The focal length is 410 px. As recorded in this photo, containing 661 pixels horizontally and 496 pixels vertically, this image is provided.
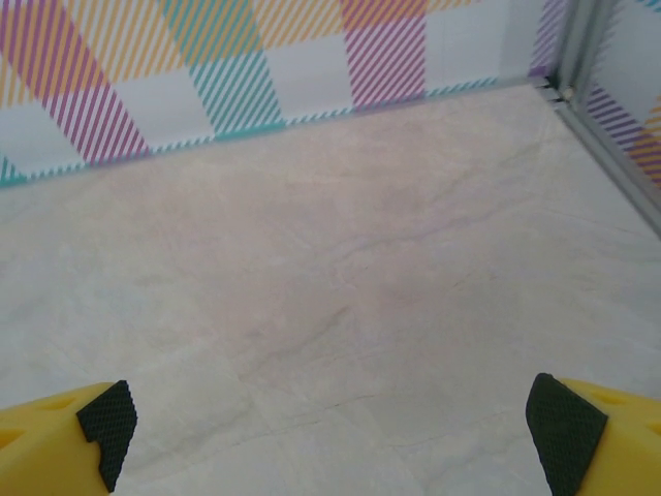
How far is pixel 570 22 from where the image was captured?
0.44 meters

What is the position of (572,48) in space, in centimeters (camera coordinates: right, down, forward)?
(27.3, -22.3, 44.4)

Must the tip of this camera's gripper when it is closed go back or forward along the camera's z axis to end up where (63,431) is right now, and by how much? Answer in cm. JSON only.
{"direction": "back", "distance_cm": 2.3}

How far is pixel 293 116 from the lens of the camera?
49.0cm

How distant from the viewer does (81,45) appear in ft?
1.35

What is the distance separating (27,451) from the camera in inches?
2.46

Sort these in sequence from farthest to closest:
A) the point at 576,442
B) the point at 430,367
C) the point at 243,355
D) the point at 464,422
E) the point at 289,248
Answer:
the point at 289,248 → the point at 243,355 → the point at 430,367 → the point at 464,422 → the point at 576,442

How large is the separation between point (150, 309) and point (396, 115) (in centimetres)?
32.0

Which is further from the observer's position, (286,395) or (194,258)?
(194,258)

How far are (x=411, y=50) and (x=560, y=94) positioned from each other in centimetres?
16.9

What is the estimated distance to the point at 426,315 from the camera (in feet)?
0.96

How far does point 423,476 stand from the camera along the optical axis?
0.752 feet

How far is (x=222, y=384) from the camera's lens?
0.28 meters

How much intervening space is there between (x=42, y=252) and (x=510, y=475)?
1.464 feet

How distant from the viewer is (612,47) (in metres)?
0.42

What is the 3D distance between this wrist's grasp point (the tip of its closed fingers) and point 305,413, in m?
0.18

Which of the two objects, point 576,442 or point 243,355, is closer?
point 576,442

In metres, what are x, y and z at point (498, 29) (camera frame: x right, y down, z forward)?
(0.188, -0.240, 0.438)

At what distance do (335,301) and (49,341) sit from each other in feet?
0.79

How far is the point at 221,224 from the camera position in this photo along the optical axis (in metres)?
0.39

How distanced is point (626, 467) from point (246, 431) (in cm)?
23.6

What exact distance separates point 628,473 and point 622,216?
320 millimetres

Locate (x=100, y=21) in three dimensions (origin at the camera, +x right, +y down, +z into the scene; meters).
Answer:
(-0.222, -0.225, 0.396)

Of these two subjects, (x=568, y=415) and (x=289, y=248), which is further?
(x=289, y=248)

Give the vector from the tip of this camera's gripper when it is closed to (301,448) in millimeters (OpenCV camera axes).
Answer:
(-17, 88, 157)

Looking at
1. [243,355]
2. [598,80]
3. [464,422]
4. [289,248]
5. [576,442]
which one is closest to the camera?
[576,442]

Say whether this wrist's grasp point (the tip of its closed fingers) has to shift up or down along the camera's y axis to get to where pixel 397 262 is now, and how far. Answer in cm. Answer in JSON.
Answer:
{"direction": "up", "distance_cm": 2.4}
